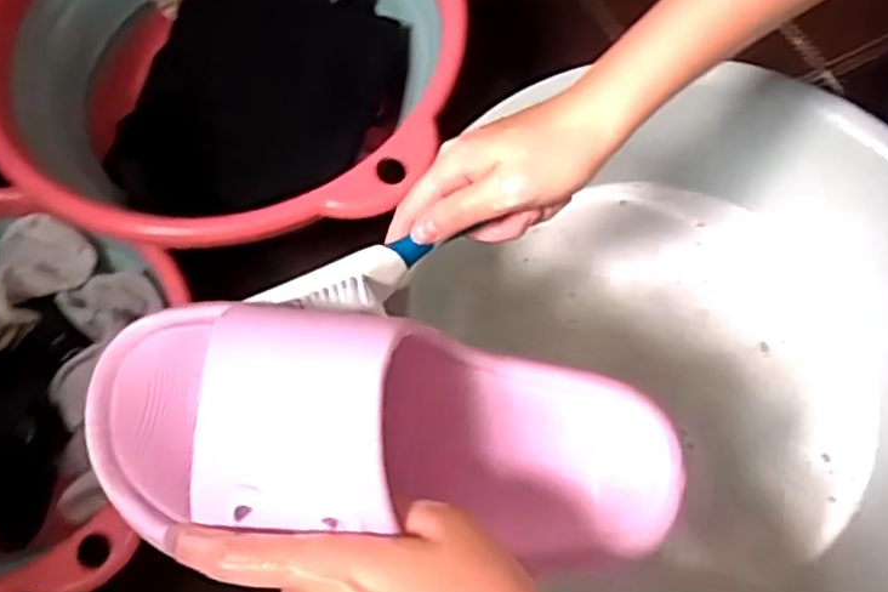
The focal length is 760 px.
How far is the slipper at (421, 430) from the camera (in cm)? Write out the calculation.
Edge pixels: (86, 423), (679, 445)
True size parallel to the image plane ~ 24.5 cm
Size in the image = sqrt((679 - 86)**2 + (445 - 423)**2) = 593 px
Depth = focal length * true size / size in the image = 760 * 24.5 / 593 = 31.4 cm
